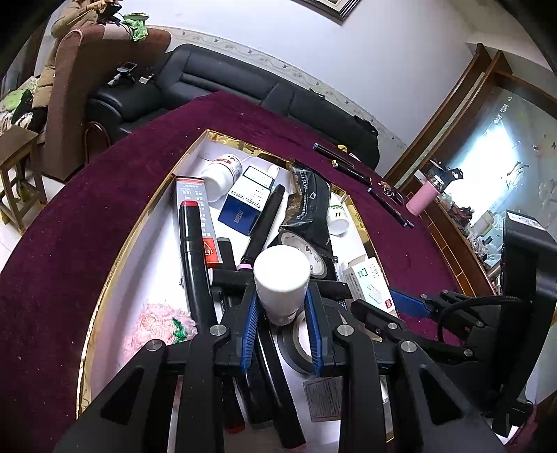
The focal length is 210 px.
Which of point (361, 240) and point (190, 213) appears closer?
point (190, 213)

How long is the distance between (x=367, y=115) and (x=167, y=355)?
6.490ft

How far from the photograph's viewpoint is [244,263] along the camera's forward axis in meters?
0.168

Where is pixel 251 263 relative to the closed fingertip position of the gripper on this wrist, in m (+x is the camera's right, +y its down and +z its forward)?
(-0.022, -0.013, 0.039)

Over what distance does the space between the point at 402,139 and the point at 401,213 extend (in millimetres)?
1562

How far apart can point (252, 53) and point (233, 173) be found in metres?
1.611

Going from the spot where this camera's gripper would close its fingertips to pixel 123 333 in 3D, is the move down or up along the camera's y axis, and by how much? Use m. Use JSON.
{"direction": "down", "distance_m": 0.024}

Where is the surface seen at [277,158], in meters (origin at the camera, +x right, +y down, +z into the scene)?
(-0.003, -0.104, 0.274)

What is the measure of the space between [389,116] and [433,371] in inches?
80.61

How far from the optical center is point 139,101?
0.805 m

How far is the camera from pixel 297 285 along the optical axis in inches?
3.57

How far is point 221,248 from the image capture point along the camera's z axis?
0.161 metres

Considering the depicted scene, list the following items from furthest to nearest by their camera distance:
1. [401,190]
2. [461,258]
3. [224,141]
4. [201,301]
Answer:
1. [401,190]
2. [461,258]
3. [224,141]
4. [201,301]

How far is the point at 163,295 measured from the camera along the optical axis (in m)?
0.125

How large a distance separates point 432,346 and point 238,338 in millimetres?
114

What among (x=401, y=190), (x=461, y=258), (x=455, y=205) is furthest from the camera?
(x=401, y=190)

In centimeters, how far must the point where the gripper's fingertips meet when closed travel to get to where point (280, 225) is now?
10.0

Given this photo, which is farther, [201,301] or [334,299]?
[334,299]

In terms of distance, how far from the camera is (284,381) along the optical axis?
0.358ft

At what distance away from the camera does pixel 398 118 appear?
1495mm

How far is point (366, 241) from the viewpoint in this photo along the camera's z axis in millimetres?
250

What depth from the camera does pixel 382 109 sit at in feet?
4.787

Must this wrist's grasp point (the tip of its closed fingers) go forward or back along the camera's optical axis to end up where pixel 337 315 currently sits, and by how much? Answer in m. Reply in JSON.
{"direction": "back", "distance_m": 0.040}

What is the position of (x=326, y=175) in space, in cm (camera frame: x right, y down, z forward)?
(10.3, -13.1, 44.3)

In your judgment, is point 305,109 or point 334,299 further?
point 305,109

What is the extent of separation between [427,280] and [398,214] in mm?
215

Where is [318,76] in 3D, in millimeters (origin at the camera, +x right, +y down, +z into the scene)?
(306, -1241, 1299)
